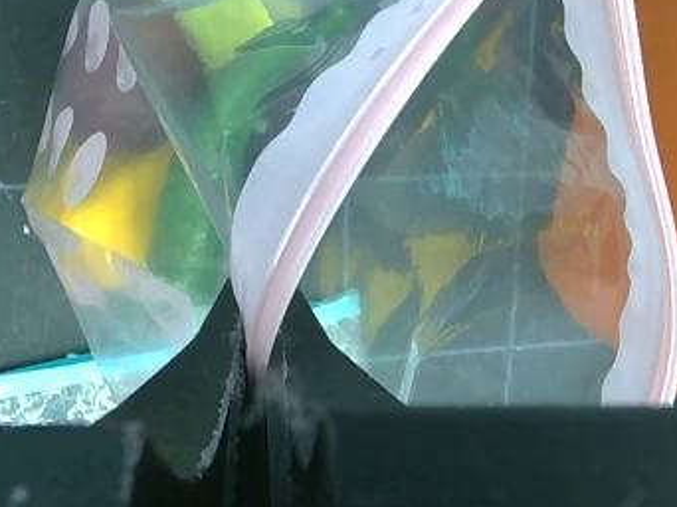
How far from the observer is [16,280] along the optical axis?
0.396 m

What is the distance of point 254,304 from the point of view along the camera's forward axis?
116mm

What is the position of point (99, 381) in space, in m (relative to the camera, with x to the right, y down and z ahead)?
(-0.128, 0.068, 0.414)

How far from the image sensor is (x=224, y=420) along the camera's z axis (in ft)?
0.269

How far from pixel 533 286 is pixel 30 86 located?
1.019 feet

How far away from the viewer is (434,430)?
0.035 m

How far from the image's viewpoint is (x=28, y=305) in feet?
1.315

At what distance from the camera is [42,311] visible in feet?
1.324

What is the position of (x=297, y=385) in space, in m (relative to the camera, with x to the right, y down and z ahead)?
(-0.005, 0.016, 0.094)

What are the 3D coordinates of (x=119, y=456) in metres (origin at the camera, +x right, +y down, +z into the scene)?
(-0.010, 0.009, 0.035)

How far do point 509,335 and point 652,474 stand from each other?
467 millimetres

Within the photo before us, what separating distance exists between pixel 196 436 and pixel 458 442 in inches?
1.87

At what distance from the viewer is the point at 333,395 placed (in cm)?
9.1

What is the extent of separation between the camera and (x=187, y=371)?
0.098m

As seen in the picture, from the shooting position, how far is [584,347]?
19.98 inches

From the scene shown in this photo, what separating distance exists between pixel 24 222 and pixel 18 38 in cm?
9.3

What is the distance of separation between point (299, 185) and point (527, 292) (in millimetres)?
387
